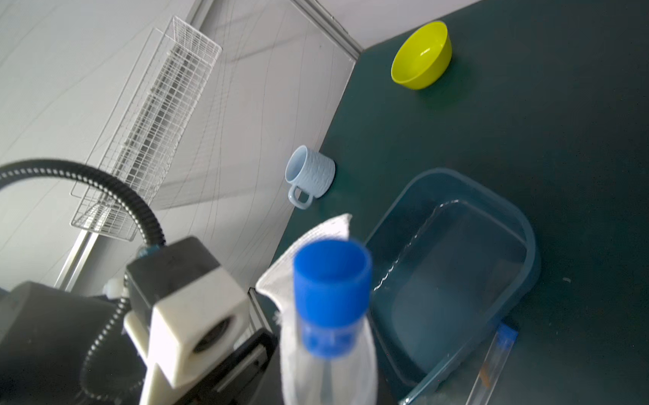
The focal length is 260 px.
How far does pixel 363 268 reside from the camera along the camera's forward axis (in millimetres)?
60

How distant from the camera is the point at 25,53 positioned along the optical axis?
43.7cm

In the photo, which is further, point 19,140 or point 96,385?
point 19,140

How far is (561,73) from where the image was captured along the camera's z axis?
1.024 ft

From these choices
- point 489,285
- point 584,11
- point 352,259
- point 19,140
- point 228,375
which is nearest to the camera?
point 352,259

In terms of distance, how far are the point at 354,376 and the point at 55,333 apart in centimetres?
17.2

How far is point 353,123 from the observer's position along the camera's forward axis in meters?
0.634

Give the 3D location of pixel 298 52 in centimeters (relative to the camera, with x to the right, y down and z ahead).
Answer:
(-7.2, -38.2, 67.4)

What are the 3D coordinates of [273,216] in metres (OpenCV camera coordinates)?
(-0.146, 0.034, 0.721)

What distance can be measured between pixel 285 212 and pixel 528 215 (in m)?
0.562

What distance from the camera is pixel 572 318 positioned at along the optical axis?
0.781 feet

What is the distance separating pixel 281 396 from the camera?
0.069 m

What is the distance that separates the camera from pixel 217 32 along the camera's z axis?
0.577 metres

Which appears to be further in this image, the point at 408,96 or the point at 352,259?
the point at 408,96

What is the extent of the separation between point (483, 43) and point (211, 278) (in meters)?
0.515

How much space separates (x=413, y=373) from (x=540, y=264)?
18.2cm

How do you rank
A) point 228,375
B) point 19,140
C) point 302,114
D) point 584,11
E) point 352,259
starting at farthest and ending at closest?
point 302,114, point 19,140, point 584,11, point 228,375, point 352,259

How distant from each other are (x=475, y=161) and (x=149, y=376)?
0.395 meters

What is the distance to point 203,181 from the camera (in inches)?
24.67

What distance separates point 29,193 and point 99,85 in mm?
230

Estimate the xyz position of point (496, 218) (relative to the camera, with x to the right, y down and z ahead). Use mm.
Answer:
(202, 17, 307)

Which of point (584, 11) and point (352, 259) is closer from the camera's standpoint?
point (352, 259)

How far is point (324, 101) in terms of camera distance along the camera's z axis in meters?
0.733
